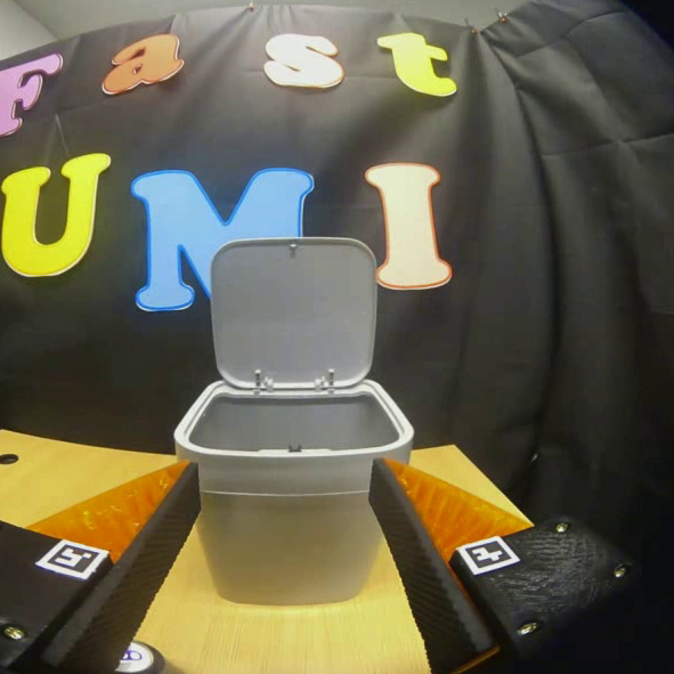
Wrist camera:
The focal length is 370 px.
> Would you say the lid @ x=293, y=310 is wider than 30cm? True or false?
false
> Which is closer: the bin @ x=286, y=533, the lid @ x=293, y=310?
the bin
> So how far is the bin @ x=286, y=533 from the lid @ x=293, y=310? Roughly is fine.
27cm
